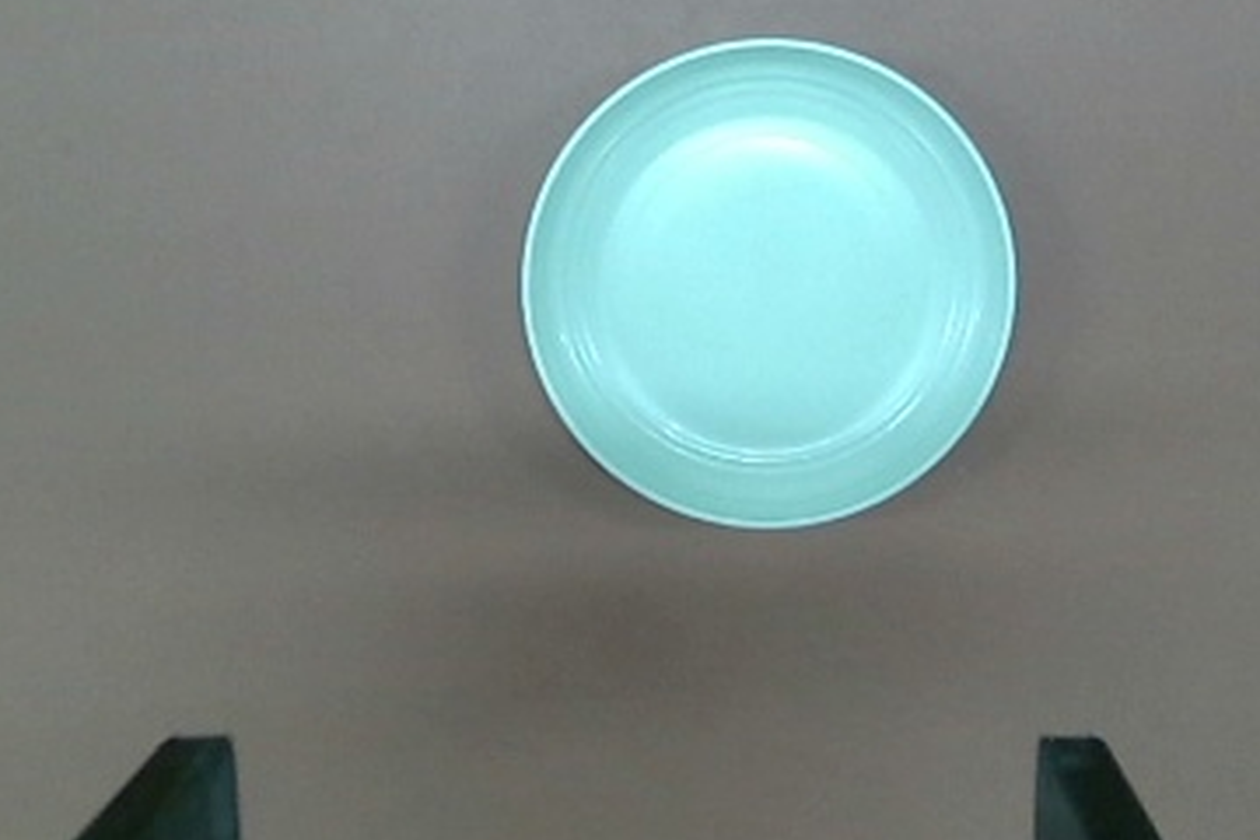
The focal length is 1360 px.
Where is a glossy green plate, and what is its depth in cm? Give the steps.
Position in the image: (771, 264)
Endpoints: (523, 283), (1013, 283)
Apparent size = 1013 − 523 = 490 px
Actual size ≈ 19.6 cm
Distance = focal length × actual size ÷ apparent size = 1360 × 19.6 ÷ 490 = 54.4 cm
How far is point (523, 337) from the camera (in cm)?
56.6
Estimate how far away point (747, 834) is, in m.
0.586
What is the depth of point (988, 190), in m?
0.542
